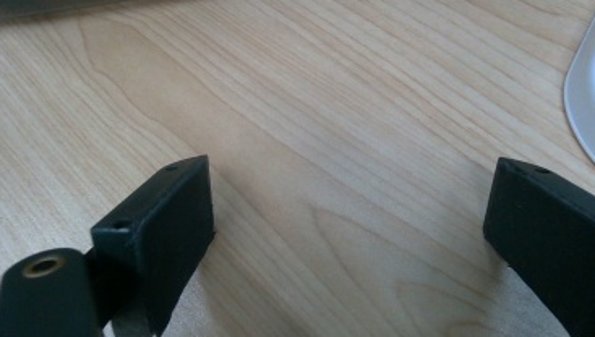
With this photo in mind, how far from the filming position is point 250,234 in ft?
0.336

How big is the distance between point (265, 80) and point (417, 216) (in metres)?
0.071

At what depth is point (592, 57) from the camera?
114 mm

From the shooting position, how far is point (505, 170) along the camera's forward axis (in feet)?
0.263

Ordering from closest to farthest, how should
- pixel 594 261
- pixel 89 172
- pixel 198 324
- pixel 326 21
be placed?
1. pixel 594 261
2. pixel 198 324
3. pixel 89 172
4. pixel 326 21

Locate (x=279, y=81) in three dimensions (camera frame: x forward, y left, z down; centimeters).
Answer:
(12.7, 0.6, -3.1)

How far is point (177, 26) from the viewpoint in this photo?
14.3cm

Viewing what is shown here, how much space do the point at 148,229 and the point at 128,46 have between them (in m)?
0.104

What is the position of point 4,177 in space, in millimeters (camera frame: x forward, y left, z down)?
(115, 92, 3)

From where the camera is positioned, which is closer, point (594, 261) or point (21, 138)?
point (594, 261)

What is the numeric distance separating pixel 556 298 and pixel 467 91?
77 millimetres

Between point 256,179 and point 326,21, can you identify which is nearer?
point 256,179

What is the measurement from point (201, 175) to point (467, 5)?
5.10 inches

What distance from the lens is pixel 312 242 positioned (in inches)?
3.94

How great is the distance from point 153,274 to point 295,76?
8.6cm

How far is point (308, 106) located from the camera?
121 mm

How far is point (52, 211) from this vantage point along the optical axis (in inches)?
4.29

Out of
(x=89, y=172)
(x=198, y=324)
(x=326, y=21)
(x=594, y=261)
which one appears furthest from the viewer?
(x=326, y=21)

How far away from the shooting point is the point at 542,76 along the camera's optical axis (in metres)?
0.123

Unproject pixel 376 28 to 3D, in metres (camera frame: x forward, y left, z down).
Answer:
(0.137, -0.032, -0.056)

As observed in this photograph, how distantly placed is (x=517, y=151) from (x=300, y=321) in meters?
0.085

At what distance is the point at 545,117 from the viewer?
0.378ft
